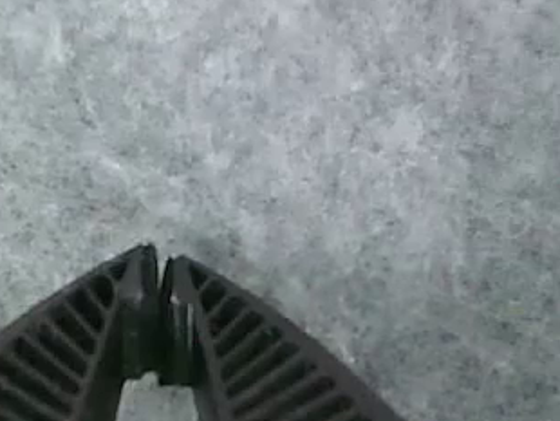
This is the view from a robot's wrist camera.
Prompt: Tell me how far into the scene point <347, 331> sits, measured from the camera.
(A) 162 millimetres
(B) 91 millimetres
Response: (A)

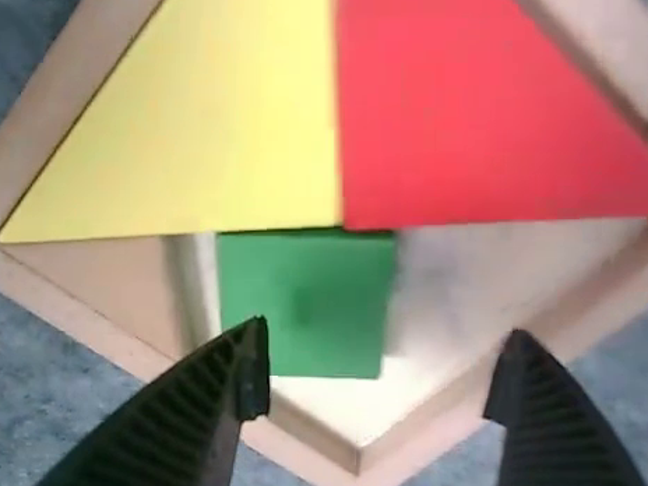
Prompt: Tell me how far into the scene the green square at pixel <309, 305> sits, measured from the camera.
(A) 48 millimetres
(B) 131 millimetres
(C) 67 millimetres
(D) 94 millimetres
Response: (B)

